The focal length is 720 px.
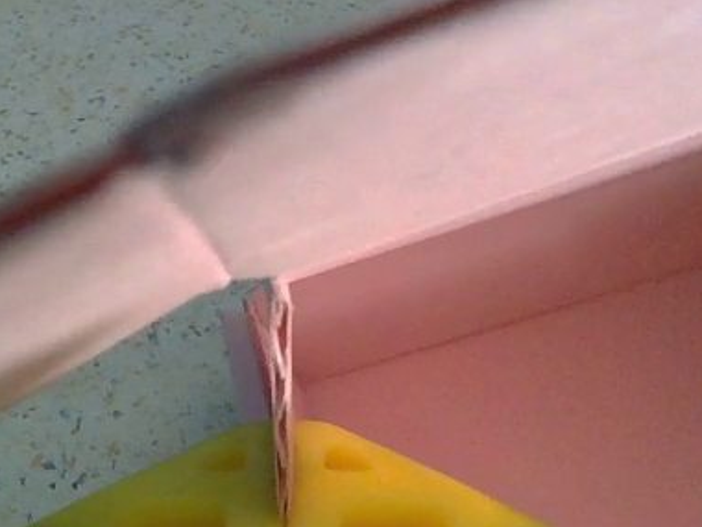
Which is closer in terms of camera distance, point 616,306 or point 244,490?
point 244,490

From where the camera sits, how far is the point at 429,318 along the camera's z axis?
0.187 meters

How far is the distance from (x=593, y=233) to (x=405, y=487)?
0.416 ft

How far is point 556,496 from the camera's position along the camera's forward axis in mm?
178

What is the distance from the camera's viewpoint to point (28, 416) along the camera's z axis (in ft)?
0.554

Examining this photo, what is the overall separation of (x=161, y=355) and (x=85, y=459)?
32mm

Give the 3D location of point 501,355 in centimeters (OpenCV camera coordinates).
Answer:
(3.9, 2.4, 19.8)

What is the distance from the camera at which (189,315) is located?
0.193 metres

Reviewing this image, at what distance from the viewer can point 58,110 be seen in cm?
23.3

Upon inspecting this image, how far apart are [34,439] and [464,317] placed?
0.362ft

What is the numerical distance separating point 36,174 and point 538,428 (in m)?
0.161

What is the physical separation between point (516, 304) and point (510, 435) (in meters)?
0.034

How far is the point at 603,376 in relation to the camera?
197 mm

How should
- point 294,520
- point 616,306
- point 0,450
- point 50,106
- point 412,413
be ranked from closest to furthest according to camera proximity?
point 294,520, point 0,450, point 412,413, point 616,306, point 50,106

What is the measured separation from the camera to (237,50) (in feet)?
0.873

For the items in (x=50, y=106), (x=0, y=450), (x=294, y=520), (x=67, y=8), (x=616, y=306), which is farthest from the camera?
(x=67, y=8)

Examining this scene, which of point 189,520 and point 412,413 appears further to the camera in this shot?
point 412,413

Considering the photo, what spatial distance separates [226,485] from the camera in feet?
0.249

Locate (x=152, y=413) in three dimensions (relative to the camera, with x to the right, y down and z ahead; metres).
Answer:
(-0.049, 0.036, 0.175)

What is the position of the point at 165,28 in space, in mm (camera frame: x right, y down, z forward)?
(-72, -91, 269)

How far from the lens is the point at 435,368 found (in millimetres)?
194

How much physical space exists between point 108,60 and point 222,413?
5.72 inches
